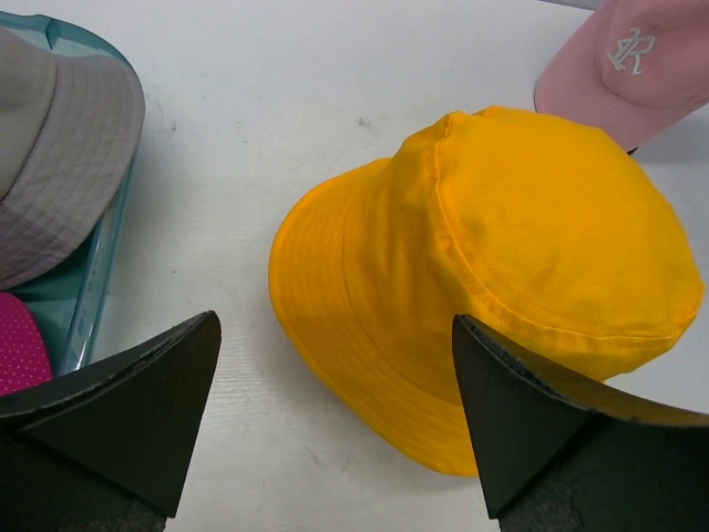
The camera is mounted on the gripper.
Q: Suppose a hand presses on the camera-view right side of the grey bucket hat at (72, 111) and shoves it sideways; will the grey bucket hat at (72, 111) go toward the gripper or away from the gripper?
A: Away from the gripper
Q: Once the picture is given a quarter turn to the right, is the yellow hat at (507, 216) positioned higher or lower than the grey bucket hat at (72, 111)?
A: Lower
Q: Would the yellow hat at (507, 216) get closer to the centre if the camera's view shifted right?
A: Yes
